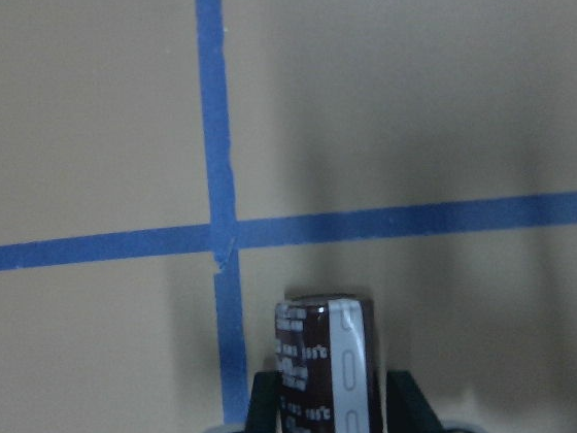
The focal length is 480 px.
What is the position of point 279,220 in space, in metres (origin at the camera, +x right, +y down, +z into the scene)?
(-0.003, 0.001, 0.164)

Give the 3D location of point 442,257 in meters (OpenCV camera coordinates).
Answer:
(0.049, 0.013, 0.151)

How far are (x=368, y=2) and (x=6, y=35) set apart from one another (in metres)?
0.14

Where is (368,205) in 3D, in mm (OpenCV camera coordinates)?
(26, -4, 157)

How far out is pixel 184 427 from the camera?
168 millimetres

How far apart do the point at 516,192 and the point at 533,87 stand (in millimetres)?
33

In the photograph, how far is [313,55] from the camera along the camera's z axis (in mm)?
164

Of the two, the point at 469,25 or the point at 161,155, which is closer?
the point at 469,25

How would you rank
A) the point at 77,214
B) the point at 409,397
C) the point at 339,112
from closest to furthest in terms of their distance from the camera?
1. the point at 409,397
2. the point at 339,112
3. the point at 77,214

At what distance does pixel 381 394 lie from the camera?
0.15 m

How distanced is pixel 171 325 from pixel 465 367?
0.330ft

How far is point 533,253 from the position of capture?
0.477 feet

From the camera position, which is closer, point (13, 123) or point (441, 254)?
point (441, 254)

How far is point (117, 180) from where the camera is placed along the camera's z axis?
17.8cm

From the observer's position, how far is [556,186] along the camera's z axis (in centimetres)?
14.5

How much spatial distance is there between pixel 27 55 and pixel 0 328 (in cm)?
10.8

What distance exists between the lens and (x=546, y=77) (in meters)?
0.15

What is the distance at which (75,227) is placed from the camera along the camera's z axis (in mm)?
181

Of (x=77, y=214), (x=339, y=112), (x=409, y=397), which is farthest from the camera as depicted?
(x=77, y=214)

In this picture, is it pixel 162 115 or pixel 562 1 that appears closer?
pixel 562 1

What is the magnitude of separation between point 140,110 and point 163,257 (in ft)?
0.18

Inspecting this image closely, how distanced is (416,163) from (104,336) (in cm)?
12.8

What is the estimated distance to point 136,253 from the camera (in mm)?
175
